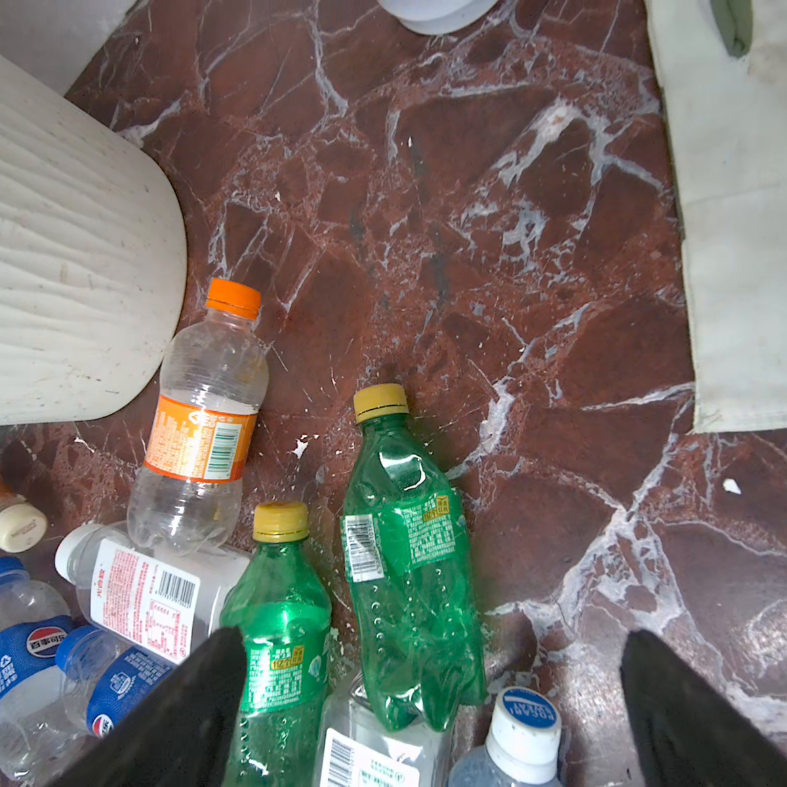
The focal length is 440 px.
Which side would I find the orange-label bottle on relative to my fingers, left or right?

left

